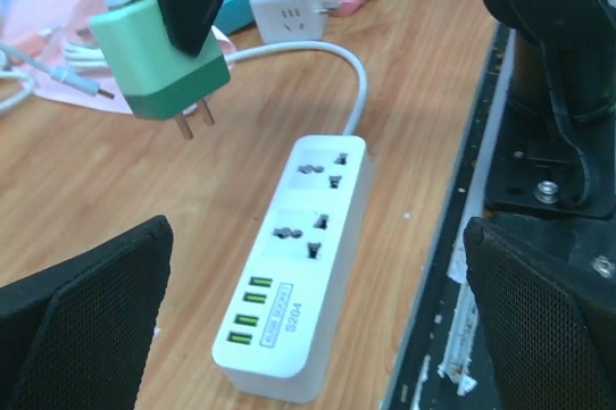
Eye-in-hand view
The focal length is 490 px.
the power strip seen at (276,333) left/right from fingers ... left 20 mm
distance from camera to the power strip seen at (276,333) ... 233 mm
the green plug camera distance ... 192 mm
lateral correction for the green plug ... left 61 mm
